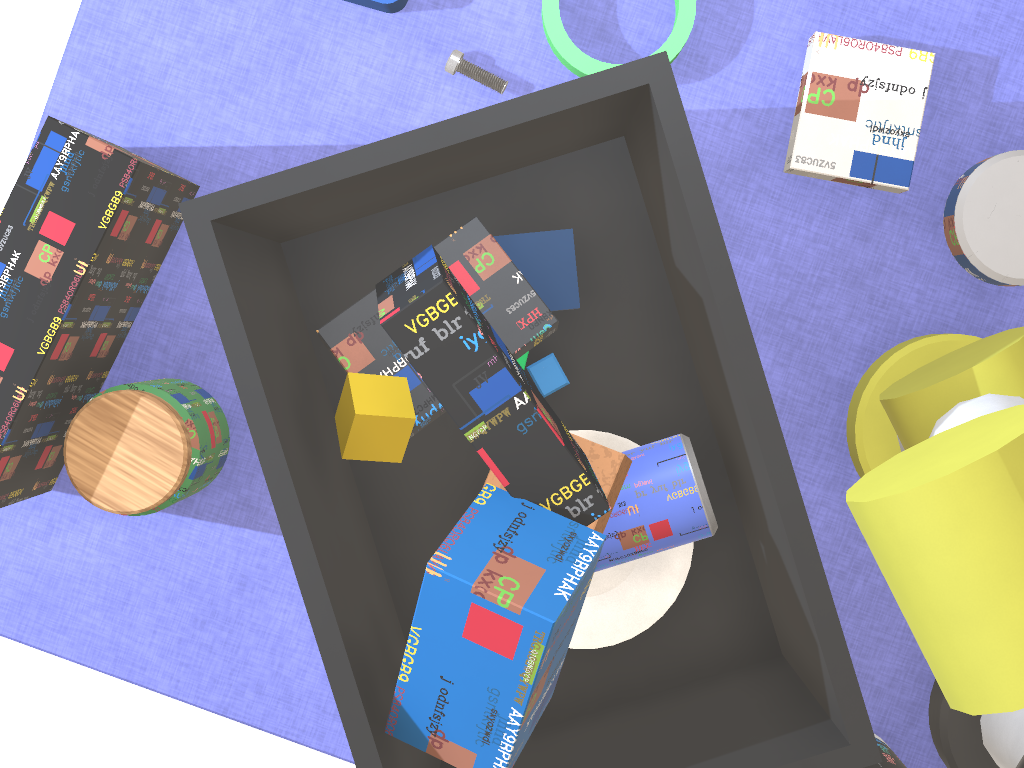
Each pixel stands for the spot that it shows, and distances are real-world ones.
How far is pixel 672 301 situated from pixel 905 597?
37.8cm

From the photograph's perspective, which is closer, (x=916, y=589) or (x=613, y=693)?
(x=916, y=589)

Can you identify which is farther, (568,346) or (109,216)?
(568,346)

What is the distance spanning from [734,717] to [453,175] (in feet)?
1.18

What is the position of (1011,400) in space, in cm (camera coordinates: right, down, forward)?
(26.9, 0.9, 82.7)

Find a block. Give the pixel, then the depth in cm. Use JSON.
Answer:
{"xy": [546, 265], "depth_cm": 94.9}

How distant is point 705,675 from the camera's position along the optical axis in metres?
1.01

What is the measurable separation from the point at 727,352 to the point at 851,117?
25.0cm

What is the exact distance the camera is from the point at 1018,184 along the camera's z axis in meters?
0.96

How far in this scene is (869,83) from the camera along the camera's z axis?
967 millimetres

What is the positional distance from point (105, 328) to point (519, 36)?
32.3 centimetres

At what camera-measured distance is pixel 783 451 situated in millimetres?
784

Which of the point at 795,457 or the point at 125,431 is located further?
the point at 795,457

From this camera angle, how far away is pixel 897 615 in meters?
1.01

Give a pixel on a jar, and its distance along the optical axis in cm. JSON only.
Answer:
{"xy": [146, 445], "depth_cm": 89.3}

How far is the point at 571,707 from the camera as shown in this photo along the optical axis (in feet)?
3.31

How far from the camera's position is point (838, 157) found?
3.179ft

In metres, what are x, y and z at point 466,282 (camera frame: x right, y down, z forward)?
(-0.028, -0.061, 0.929)

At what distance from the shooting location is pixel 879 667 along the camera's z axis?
1.01 metres
